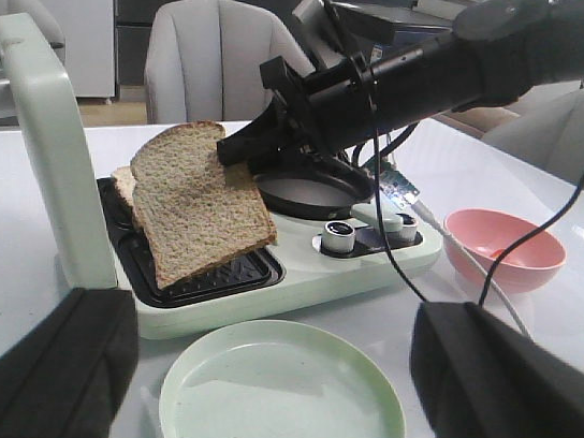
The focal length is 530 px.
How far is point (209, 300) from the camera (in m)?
0.434
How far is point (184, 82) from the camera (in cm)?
140.1
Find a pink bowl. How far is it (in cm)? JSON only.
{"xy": [486, 231], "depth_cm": 65.9}
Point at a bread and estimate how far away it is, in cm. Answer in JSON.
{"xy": [200, 209], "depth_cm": 43.5}
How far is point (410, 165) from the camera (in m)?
0.928
